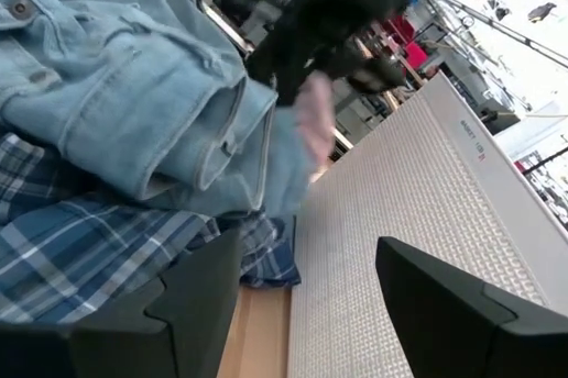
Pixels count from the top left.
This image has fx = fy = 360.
Is the denim shirt near 111,75 right or left of the gripper's fingertips from this viewpoint?
Answer:
left
Right or left — which way should the gripper go to back away from the plaid shirt near 40,246?
Answer:
right
With respect to the image's vertical axis, is the denim shirt near 111,75 displaced down or up from the plaid shirt near 40,246?
Answer:
up
